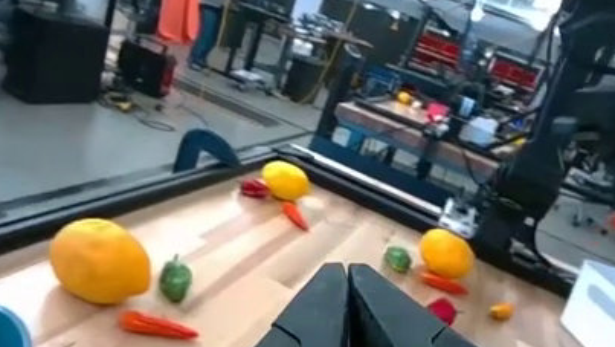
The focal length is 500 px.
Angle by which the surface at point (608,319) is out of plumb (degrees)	4°
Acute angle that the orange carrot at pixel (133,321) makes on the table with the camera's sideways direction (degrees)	6°
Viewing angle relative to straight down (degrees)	72°
